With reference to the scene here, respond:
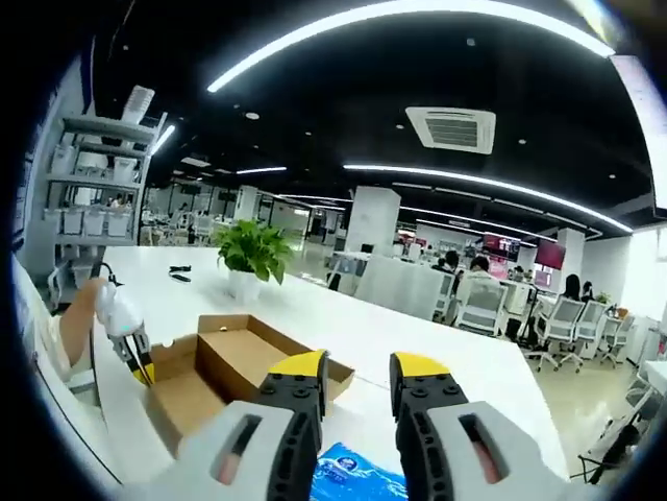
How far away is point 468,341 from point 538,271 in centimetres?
300.5

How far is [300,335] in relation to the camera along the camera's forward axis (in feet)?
2.159

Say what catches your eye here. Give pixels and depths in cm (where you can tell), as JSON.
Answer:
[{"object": "shoe box", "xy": [235, 360], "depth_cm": 32.3}, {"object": "blue packet", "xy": [354, 480]}, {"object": "long white table", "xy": [417, 339], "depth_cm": 77.9}, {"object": "potted plant", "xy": [250, 256], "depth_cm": 76.5}]

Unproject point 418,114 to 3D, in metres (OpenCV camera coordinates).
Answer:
(0.712, -1.479, 1.907)

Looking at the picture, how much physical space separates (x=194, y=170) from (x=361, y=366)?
6330 mm

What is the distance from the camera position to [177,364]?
297mm

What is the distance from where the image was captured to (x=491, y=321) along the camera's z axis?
1.958 m

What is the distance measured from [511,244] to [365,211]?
3.415 metres

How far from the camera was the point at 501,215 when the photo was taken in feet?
14.462

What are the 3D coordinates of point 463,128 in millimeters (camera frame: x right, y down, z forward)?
(1233, -1377, 1900)

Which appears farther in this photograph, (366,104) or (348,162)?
(348,162)

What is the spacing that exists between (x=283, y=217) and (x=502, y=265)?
16.043 feet

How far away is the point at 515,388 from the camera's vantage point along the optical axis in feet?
1.415

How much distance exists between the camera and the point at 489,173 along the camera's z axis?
2952 mm

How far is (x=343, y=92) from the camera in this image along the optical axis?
197.4 centimetres

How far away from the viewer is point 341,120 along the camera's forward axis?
103.51 inches

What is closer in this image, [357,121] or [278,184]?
[357,121]

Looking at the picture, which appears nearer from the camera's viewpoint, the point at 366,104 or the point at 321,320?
the point at 321,320
